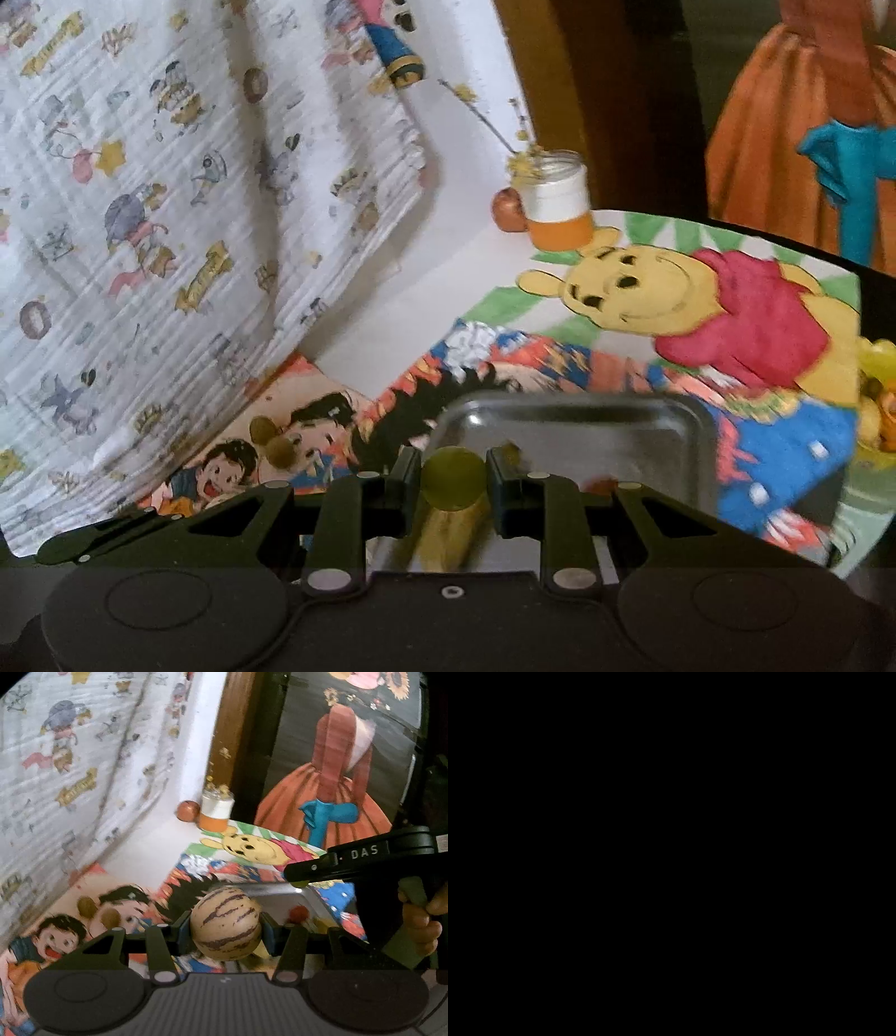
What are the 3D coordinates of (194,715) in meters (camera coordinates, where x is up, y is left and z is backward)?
(0.434, 0.089, -0.478)

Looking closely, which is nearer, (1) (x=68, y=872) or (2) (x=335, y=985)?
(2) (x=335, y=985)

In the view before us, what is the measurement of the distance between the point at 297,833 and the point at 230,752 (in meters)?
0.44

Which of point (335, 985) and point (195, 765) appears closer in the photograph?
point (335, 985)

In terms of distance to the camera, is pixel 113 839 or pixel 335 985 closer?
pixel 335 985

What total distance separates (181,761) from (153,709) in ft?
0.82

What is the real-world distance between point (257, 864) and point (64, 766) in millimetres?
384

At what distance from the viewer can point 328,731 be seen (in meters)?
0.58

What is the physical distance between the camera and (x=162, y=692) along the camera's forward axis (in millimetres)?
271

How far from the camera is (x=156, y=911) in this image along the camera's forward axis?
0.27 metres

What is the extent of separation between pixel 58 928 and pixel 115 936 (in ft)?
0.68

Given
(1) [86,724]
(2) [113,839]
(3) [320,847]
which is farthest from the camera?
(3) [320,847]

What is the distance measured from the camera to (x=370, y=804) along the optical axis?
667 millimetres

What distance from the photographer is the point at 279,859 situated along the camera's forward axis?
490 millimetres

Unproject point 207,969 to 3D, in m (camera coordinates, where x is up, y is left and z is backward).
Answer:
(-0.118, 0.021, -0.215)

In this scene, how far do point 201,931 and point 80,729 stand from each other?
0.25m

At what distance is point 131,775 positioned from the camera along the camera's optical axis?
0.30 meters

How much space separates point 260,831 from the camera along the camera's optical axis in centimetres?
59.4

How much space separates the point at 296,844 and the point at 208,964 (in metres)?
0.46

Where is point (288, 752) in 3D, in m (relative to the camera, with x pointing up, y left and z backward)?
(0.421, -0.233, -0.663)

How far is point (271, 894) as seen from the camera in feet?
1.17

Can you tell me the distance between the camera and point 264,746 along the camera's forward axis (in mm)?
674

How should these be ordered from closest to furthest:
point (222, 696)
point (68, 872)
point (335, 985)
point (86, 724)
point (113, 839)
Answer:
point (335, 985), point (86, 724), point (68, 872), point (113, 839), point (222, 696)
